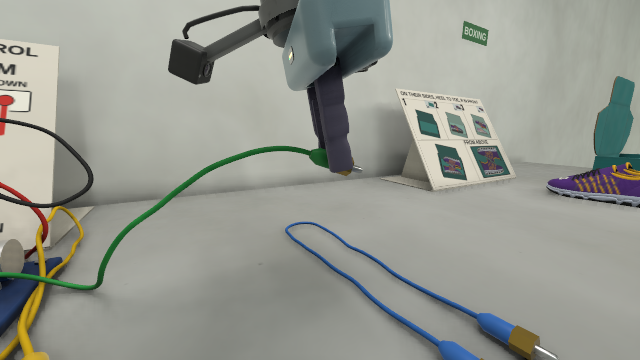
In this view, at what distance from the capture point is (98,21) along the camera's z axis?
17.48 inches

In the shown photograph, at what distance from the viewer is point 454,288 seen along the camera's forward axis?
0.773ft

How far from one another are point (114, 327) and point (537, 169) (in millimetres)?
1373

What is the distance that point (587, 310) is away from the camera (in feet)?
0.68

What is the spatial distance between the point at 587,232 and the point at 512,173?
1.664ft

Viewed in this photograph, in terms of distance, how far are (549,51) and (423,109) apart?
1.12 meters

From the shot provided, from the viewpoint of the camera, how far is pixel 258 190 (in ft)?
2.01

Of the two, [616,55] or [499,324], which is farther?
[616,55]

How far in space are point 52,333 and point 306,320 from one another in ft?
0.59

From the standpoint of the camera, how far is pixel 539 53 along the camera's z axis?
122.4 cm

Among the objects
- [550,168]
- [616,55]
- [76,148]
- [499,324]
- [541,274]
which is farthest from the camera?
[616,55]

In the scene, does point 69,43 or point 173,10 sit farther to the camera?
point 173,10

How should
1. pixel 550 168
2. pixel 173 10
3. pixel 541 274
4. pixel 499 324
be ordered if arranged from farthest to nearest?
pixel 550 168 > pixel 173 10 > pixel 541 274 > pixel 499 324

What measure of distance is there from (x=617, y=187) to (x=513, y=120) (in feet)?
2.67

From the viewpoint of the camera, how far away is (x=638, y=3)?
179.3 cm

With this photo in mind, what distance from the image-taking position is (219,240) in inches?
13.07

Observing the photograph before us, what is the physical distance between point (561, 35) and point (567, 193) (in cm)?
126.8

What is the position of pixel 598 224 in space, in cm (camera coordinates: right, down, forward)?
(45.7, 7.3, 40.9)

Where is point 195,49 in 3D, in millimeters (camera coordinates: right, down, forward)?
(-86, -90, 172)

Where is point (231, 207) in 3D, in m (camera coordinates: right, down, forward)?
(-0.169, 0.052, 0.475)

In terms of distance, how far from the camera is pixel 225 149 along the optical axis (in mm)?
586

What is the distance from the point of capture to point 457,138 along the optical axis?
745 mm

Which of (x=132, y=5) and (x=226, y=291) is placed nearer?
(x=226, y=291)
